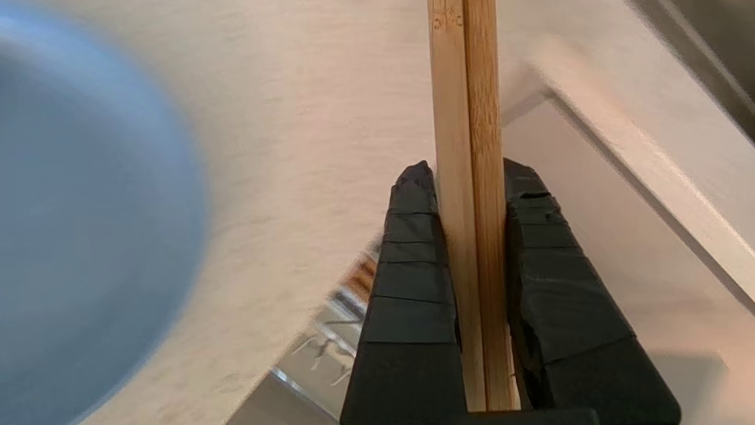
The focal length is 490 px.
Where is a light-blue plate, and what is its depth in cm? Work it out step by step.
Position in the image: (42, 239)
Edge pixels: (75, 25), (75, 423)
Size in pixels = 423 - 25 = 398 px
True size ≈ 17.6 cm
Depth = focal length * true size / size in pixels = 490 * 17.6 / 398 = 21.7 cm
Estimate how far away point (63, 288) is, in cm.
21.9
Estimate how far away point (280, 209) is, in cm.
26.8
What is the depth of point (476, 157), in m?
0.105
